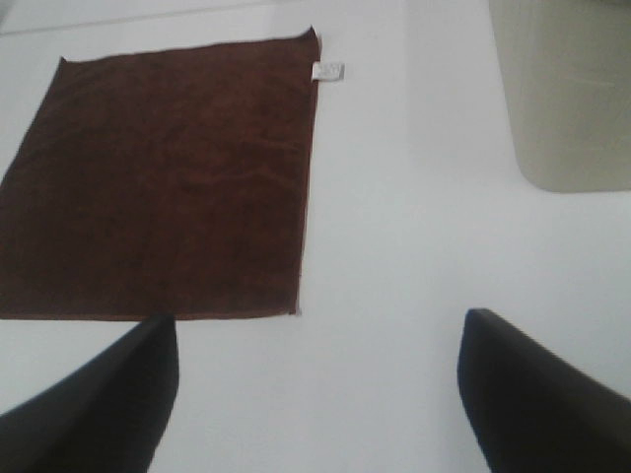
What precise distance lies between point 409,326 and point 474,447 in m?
0.089

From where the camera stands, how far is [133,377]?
0.093 m

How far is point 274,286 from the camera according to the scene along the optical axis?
408 millimetres

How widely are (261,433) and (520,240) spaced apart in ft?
0.801

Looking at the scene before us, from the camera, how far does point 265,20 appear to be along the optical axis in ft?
2.006

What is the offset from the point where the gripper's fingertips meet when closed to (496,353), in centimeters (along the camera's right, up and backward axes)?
(3.6, 0.4, 2.1)

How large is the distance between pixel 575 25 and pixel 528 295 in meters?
0.189

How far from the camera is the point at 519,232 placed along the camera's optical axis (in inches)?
15.62

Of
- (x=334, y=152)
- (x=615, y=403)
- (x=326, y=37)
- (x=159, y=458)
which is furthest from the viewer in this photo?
(x=326, y=37)

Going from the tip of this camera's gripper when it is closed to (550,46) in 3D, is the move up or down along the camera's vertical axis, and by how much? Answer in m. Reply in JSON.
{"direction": "up", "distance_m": 0.133}

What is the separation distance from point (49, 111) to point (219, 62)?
207 mm

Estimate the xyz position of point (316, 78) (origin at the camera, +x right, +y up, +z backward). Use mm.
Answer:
(1, 152, -534)

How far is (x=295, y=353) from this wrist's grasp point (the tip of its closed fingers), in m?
0.266

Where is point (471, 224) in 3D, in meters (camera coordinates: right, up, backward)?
(0.129, -0.004, -0.408)

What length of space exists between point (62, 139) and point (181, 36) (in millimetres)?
193

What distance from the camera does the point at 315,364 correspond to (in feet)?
1.211

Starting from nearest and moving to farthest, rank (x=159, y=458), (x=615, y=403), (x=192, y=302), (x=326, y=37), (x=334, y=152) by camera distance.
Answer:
(x=615, y=403) < (x=159, y=458) < (x=192, y=302) < (x=334, y=152) < (x=326, y=37)

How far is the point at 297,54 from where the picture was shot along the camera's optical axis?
563 millimetres

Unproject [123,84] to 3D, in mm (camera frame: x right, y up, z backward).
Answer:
(-226, 159, -586)

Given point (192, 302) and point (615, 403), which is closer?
point (615, 403)

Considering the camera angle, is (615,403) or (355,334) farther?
(355,334)

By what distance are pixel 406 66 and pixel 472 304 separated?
0.272 m

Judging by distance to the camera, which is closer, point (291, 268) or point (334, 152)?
point (291, 268)

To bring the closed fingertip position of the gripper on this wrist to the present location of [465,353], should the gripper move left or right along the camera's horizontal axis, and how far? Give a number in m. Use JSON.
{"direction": "right", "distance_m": 0.035}

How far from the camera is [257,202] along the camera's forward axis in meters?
0.458

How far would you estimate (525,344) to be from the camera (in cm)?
9.9

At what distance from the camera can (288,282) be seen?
40.8 centimetres
